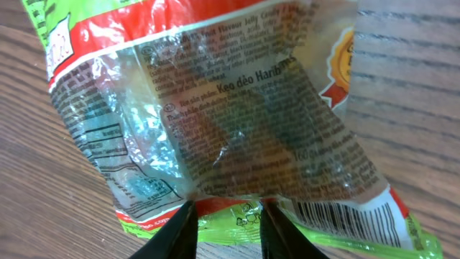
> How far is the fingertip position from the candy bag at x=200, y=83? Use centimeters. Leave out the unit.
5.4
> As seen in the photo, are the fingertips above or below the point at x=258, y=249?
above
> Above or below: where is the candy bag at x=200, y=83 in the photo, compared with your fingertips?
above
